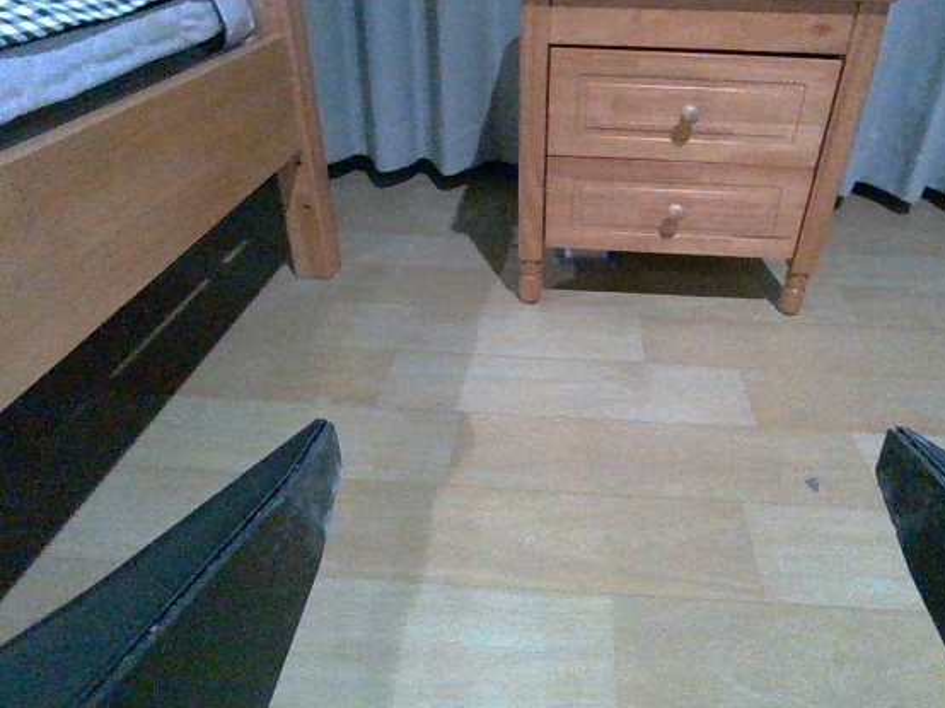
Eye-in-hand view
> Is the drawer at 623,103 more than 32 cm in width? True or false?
False
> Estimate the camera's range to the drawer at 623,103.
About 89.1 cm
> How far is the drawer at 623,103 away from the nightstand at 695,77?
About 9.6 cm
